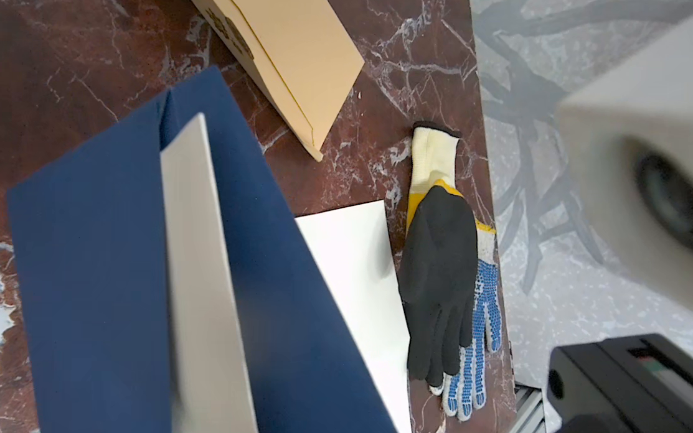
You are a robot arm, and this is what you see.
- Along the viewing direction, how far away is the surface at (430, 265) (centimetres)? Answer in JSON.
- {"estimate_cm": 42}
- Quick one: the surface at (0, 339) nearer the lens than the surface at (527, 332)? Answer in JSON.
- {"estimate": true}
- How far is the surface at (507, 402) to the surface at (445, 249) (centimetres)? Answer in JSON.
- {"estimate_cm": 30}
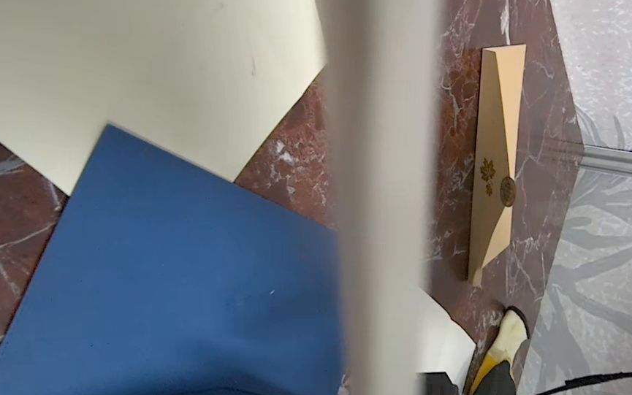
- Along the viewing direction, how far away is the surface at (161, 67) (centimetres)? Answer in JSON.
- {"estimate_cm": 21}
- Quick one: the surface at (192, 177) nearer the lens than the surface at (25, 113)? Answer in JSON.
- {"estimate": false}
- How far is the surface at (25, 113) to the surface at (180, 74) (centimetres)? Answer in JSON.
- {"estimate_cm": 6}
